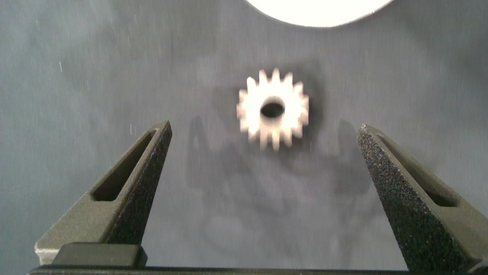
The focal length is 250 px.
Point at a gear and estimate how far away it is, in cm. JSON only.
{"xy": [273, 101], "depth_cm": 15.2}
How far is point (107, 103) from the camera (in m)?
0.175
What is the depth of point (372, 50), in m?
0.161
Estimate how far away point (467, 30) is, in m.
0.155
